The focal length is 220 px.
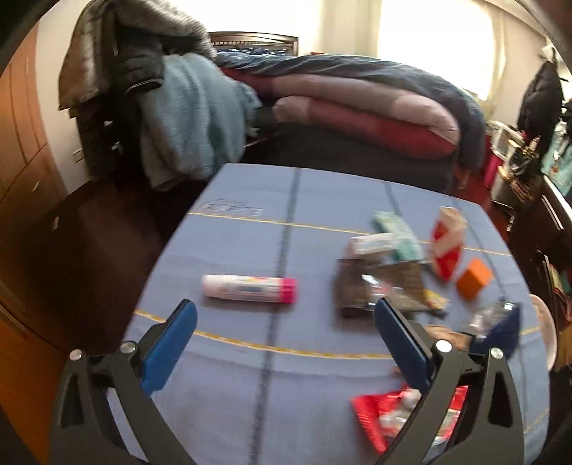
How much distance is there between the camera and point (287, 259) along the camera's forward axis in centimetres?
23.9

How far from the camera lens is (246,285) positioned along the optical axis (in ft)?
0.626

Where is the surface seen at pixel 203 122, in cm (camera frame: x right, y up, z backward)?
(-18.7, 26.0, -42.1)

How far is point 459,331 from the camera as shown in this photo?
0.170 m

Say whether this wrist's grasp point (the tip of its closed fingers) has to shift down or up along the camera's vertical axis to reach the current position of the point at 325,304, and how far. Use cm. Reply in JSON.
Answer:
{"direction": "down", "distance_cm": 2.9}

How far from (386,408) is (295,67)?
78.3cm

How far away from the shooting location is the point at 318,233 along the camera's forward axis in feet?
0.885

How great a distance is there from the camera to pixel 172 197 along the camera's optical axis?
21.66 inches

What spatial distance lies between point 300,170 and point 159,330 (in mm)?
354

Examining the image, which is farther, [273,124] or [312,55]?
[273,124]

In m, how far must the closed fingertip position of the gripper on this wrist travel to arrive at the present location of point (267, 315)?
0.074

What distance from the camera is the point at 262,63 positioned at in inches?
23.58

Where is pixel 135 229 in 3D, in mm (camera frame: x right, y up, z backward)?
(-862, 47, -1038)

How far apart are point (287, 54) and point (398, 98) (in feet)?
7.260

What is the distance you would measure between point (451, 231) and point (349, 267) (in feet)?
0.433

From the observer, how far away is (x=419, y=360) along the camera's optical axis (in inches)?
2.47

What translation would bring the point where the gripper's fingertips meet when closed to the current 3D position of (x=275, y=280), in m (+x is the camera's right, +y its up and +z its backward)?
(-0.010, -0.003, -0.065)

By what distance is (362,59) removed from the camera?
43.2 cm

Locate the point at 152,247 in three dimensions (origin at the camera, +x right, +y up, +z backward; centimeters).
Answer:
(-68.3, -4.9, -96.3)

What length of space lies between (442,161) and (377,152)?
176 mm

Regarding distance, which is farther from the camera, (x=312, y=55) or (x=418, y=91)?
(x=312, y=55)

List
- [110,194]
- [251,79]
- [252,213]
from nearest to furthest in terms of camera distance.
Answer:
1. [252,213]
2. [251,79]
3. [110,194]

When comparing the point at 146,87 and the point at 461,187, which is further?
the point at 461,187

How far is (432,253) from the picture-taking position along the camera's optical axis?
22.4 centimetres

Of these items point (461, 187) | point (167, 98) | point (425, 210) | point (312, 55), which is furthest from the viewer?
point (312, 55)

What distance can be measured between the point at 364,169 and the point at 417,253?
375 mm

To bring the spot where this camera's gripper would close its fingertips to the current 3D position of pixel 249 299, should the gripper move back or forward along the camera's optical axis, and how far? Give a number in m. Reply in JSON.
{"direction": "forward", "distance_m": 0.063}
